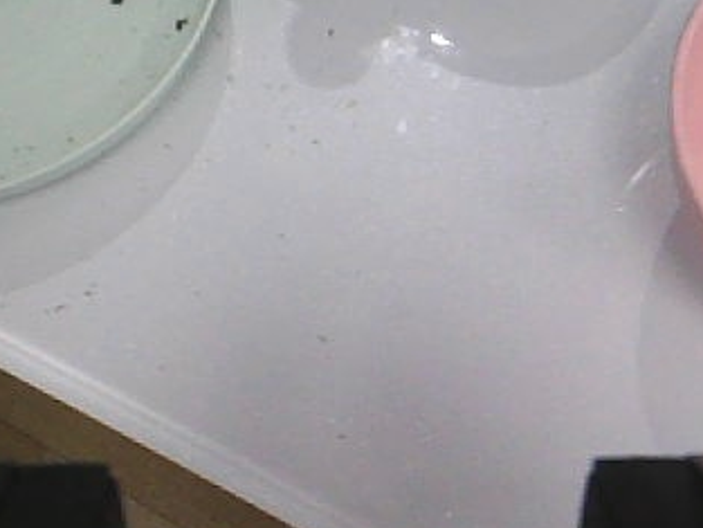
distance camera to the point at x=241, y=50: 36.2cm
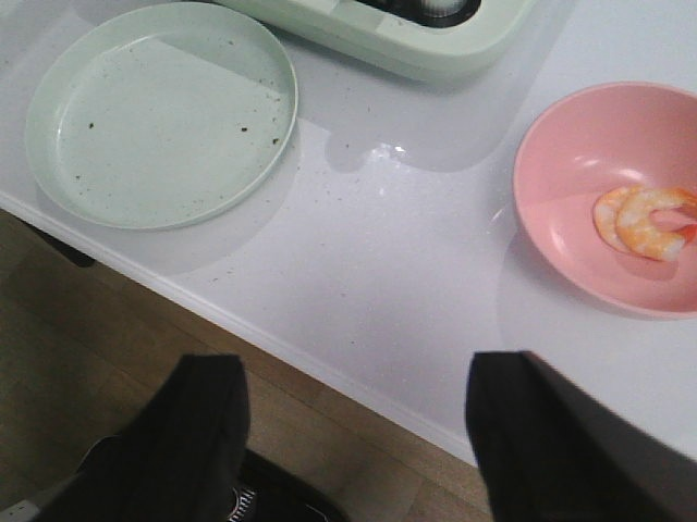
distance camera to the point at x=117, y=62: 40.2cm
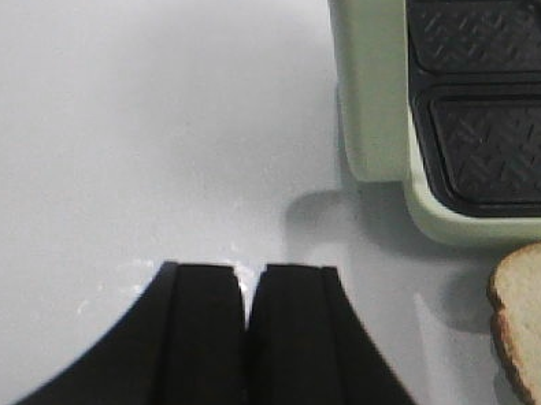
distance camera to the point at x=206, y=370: 9.0cm
